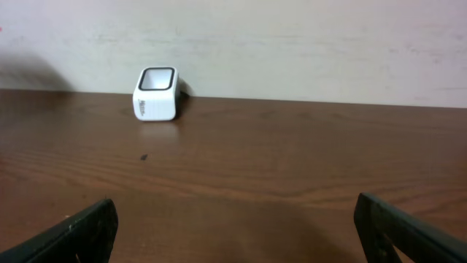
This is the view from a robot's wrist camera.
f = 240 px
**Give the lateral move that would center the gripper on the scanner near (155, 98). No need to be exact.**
Left 0.16 metres.

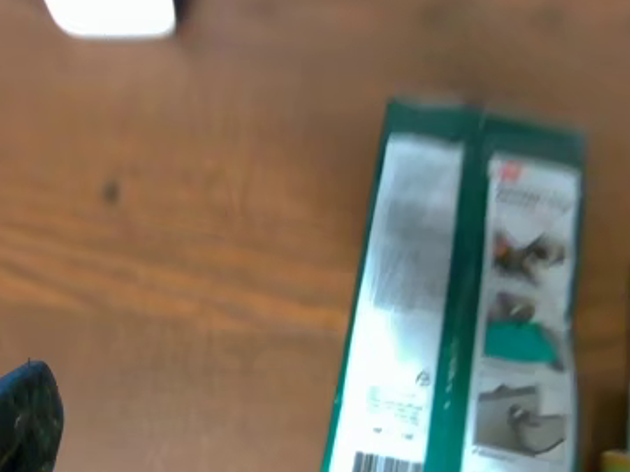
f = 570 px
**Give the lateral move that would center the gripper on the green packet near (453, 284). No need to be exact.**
Right 0.07 metres.

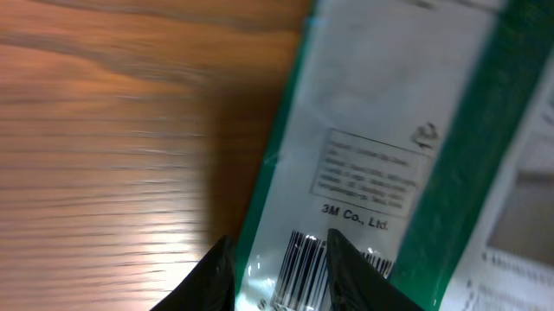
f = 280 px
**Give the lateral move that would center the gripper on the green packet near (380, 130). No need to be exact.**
Right 0.04 metres.

